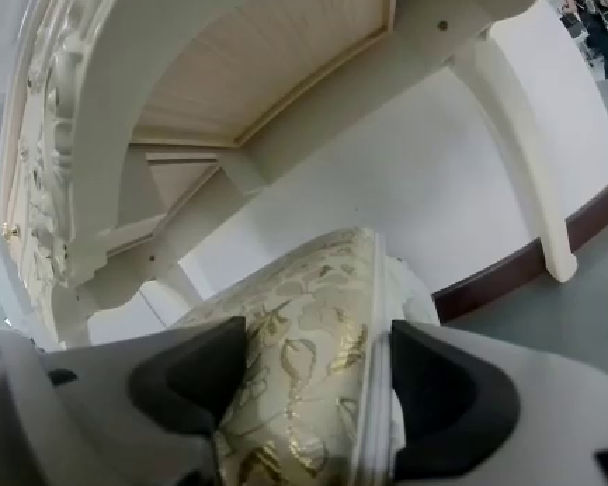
<question>how far is it the spot at pixel (434, 243) to the spot at pixel (414, 45)
(1) 423mm (2) 1688mm (3) 845mm</question>
<answer>1</answer>
<question>Judging from the image, how far is the spot at pixel (334, 61) from the spot at pixel (457, 195)?
(1) 369mm (2) 170mm</question>
<answer>1</answer>
<question>checking depth order, the spot at pixel (434, 139) or the spot at pixel (434, 243) nearer the camera?
(1) the spot at pixel (434, 139) (2) the spot at pixel (434, 243)</question>
<answer>1</answer>
<question>Please report the distance between the lens and the spot at pixel (414, 45).
(1) 524mm (2) 368mm (3) 259mm (4) 182mm</question>
<answer>3</answer>
